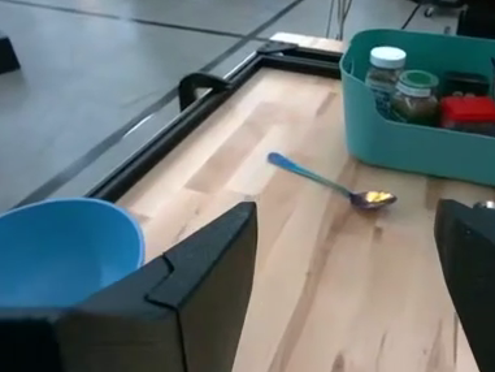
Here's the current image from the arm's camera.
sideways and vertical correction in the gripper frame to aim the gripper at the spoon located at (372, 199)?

Right by 5.4 centimetres, down by 15.1 centimetres

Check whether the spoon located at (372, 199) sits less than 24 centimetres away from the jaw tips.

No

